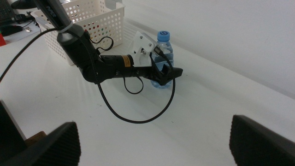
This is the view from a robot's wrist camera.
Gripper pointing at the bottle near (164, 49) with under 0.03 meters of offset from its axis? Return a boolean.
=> false
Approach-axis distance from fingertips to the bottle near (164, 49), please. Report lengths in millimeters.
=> 430
